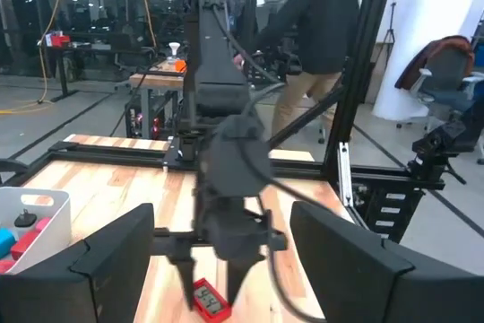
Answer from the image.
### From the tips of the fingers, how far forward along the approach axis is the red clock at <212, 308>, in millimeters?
197 millimeters.

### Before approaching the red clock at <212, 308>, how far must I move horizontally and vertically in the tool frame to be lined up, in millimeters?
6 millimeters to the right, 252 millimeters down.

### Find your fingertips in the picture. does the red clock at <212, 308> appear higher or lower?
Lower.

